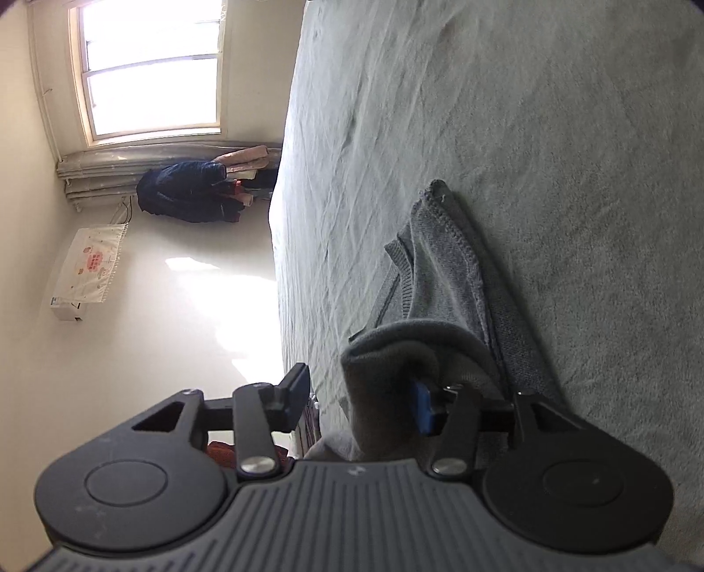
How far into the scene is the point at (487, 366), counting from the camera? about 0.139 metres
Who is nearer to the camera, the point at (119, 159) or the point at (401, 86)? the point at (401, 86)
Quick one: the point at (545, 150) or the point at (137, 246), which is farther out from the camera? the point at (137, 246)
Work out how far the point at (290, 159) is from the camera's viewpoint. about 1.198 metres
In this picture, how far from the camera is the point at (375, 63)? about 0.327 metres
